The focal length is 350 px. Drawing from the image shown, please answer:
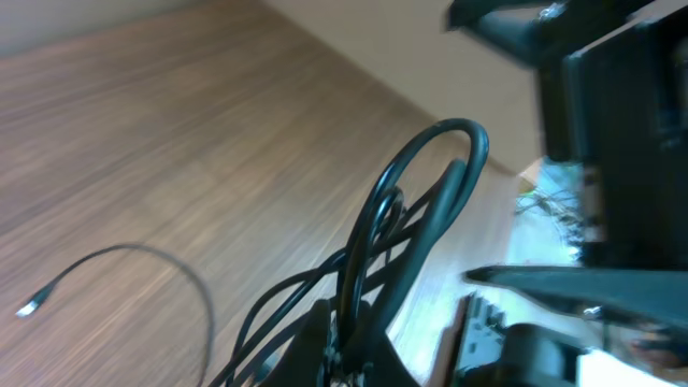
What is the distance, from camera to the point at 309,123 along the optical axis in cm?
63.9

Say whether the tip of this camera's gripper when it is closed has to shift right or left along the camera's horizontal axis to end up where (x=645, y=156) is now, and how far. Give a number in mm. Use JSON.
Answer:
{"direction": "right", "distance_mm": 122}

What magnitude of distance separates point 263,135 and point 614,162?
1.652 feet

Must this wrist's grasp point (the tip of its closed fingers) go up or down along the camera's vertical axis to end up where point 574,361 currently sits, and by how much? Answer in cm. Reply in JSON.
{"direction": "down", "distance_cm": 12.1}

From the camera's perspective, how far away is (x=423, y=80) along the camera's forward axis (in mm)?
777

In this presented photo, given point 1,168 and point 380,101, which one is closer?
point 1,168

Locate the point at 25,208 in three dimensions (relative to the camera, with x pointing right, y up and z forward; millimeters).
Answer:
(-351, -15, 378)

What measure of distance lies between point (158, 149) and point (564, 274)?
50.9 cm

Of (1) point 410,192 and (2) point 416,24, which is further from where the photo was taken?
(2) point 416,24

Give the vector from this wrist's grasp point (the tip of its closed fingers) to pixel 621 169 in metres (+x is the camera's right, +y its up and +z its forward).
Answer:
(0.119, 0.044, 0.052)

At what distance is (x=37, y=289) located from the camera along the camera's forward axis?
33.9cm

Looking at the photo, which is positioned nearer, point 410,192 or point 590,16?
point 590,16

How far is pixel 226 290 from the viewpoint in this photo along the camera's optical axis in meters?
0.409

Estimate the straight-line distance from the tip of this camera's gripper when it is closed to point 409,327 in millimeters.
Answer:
415

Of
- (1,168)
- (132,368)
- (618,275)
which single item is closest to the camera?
(618,275)

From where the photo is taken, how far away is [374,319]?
76 millimetres

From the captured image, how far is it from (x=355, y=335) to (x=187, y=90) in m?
0.597

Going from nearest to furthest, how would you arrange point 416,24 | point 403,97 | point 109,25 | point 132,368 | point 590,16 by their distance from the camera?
point 590,16 → point 132,368 → point 109,25 → point 416,24 → point 403,97

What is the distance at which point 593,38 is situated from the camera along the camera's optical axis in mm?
151

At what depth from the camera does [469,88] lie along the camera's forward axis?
743 mm

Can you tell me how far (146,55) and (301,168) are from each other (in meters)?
0.328

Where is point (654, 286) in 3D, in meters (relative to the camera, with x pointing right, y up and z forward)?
(0.094, -0.028, 0.104)

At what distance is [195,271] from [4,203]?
21.1 cm

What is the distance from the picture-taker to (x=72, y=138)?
1.462 feet

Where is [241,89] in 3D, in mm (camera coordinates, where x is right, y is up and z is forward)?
(-185, 188, 622)

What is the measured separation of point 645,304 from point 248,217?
17.09 inches

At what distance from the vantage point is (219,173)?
1.642ft
